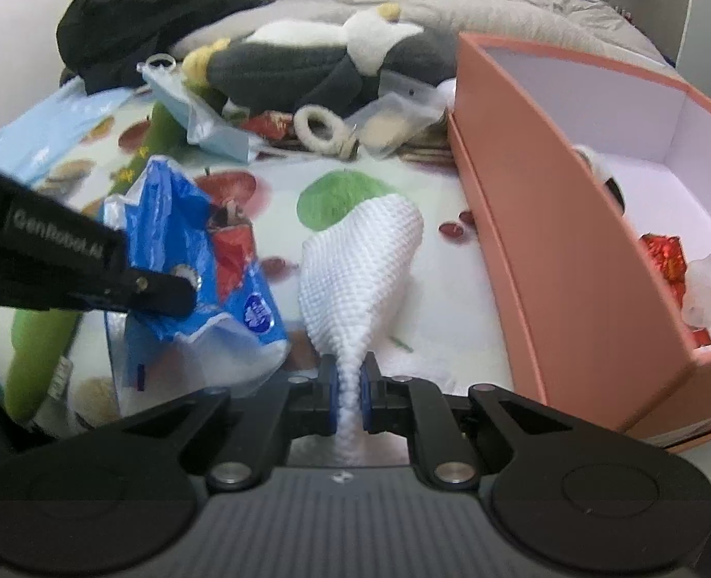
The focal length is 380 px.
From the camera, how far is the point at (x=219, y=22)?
612 mm
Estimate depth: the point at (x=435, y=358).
211 mm
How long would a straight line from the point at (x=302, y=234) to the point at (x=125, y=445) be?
234 mm
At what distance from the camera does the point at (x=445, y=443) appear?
67 mm
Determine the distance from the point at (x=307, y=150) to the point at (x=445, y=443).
347 mm
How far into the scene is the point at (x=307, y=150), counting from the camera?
364 mm
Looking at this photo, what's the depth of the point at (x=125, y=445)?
57 mm
